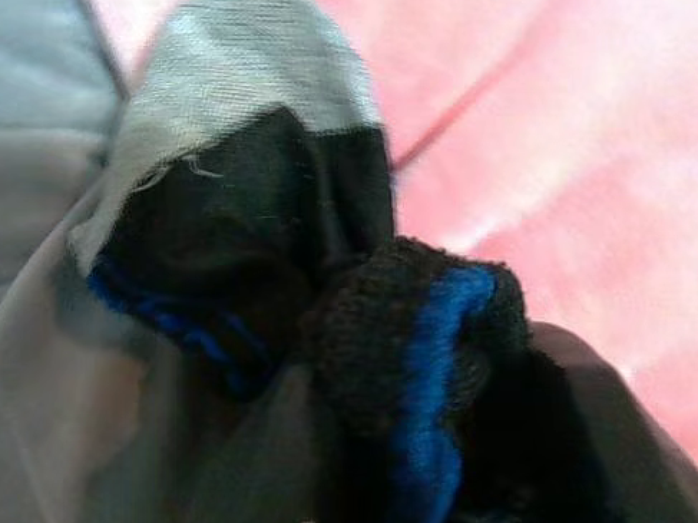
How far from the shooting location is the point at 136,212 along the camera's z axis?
0.11m

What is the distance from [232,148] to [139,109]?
2.5 cm

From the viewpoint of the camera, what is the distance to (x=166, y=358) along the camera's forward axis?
113 millimetres

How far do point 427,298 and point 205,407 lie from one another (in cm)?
6.0

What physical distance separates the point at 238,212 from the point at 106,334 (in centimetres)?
3.5

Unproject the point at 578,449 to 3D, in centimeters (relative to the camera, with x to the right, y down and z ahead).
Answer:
(2.6, 2.1, 6.3)

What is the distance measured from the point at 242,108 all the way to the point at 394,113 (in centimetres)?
3.0

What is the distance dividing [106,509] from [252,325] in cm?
4.3

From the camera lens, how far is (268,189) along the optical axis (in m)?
0.11

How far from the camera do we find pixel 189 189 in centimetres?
11.0

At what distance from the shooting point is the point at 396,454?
0.220 feet

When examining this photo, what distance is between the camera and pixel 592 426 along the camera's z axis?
63mm

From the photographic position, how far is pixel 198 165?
0.361 ft

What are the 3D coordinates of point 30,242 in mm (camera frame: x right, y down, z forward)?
(-64, -4, 122)

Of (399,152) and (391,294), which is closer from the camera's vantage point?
(391,294)

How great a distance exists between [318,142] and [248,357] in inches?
1.76

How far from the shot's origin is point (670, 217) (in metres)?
0.12

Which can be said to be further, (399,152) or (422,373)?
(399,152)

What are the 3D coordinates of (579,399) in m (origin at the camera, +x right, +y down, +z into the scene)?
(0.027, 0.016, 0.066)

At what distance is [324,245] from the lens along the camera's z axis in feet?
0.36
